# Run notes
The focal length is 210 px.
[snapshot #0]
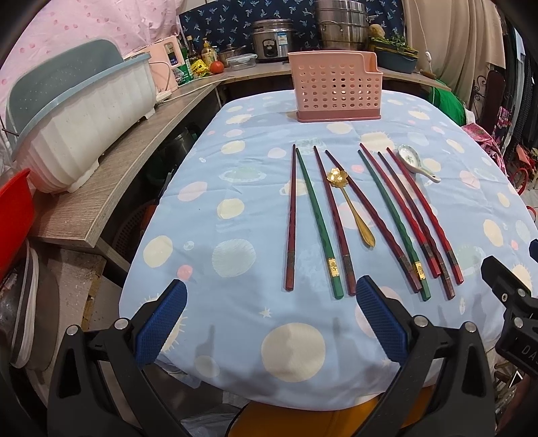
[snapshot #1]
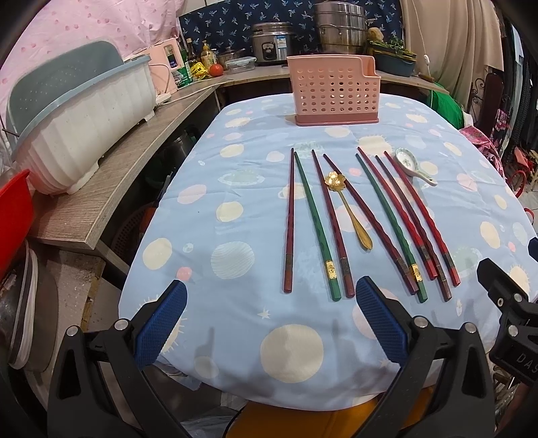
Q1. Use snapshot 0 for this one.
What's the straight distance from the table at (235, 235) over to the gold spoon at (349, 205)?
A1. 0.138 metres

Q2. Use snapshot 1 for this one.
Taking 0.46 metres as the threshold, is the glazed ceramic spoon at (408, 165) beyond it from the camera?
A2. no

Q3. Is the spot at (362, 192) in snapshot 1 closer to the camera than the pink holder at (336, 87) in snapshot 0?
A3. yes

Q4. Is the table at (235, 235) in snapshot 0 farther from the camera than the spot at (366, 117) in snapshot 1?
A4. no

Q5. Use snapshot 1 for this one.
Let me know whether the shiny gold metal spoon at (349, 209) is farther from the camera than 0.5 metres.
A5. no

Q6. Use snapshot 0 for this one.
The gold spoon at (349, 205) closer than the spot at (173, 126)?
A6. yes

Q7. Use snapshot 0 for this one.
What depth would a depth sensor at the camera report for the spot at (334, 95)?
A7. 0.337 metres

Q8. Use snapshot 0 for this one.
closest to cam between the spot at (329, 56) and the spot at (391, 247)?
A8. the spot at (391, 247)

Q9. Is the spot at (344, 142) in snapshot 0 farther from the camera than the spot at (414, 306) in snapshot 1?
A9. yes

